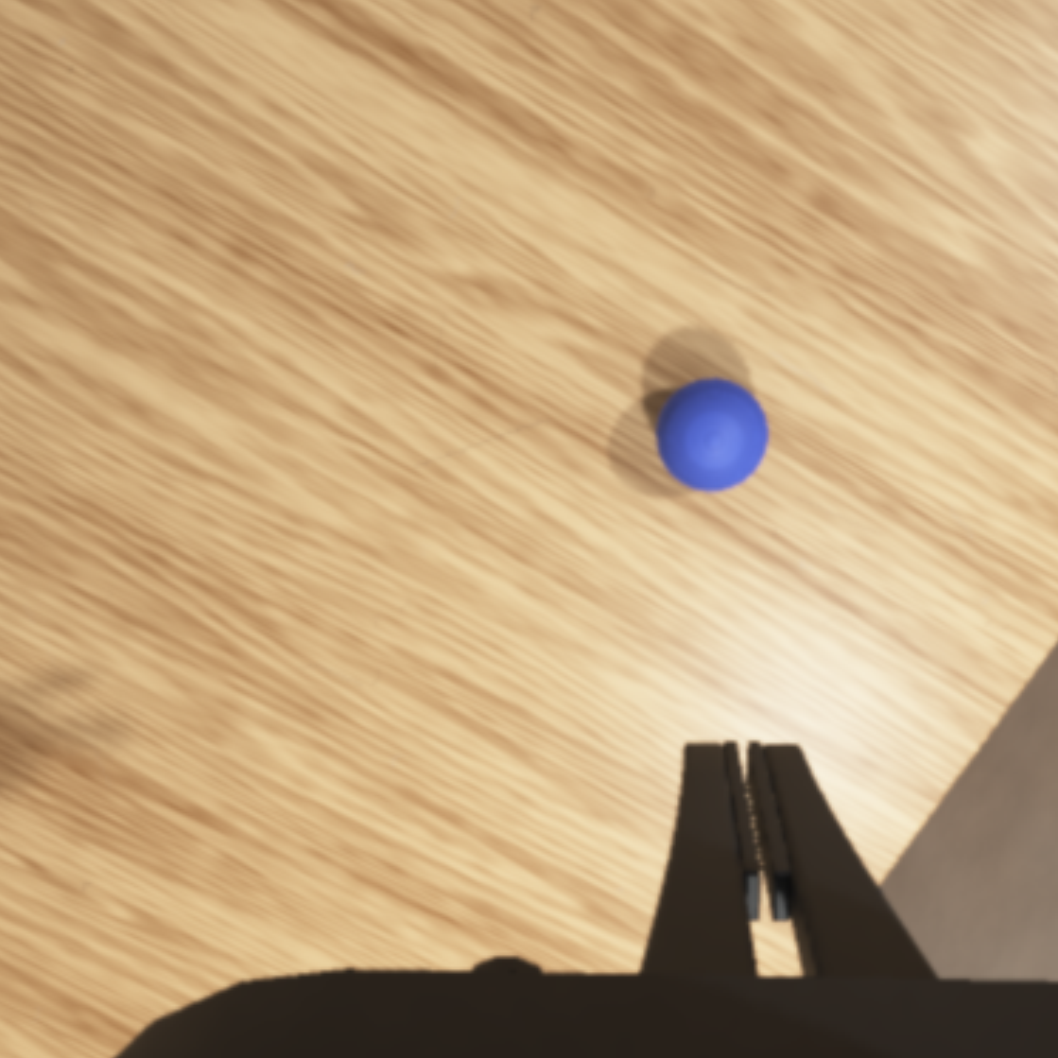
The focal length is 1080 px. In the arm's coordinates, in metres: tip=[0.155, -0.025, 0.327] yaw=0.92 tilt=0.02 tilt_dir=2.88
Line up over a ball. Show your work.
Ball: at (713, 435)
Where the gripper would land: (689, 463)
Error right in the image ≈ 0.008 m
Error up in the image ≈ 0.010 m
Image right, in the arm's axes = (cos(yaw), sin(yaw)) = (cos(0.92), sin(0.92)) = (0.606, 0.796)
Image up, in the arm's axes = (-sin(yaw), cos(yaw)) = (-0.796, 0.606)
Move = error right × image right + error up × image up = 0.008 × (0.606, 0.796) + 0.010 × (-0.796, 0.606) = (-0.003, 0.012) m
New position = tip + move = (0.155, -0.025) + (-0.003, 0.012) = (0.152, -0.013) m
Length of the move = √((-0.003)² + 0.012²) = 0.012 m
Already lined up (within 0.02 m)? 0.012 < 0.02, so yes
